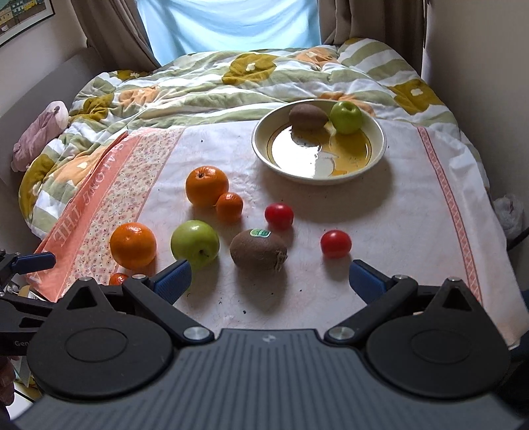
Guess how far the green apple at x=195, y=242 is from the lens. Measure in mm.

250

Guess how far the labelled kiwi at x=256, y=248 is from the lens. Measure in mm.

239

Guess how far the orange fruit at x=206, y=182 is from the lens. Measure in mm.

306

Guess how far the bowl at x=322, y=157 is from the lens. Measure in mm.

354

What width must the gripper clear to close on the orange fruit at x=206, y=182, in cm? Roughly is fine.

6

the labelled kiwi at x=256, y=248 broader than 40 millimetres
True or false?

True.

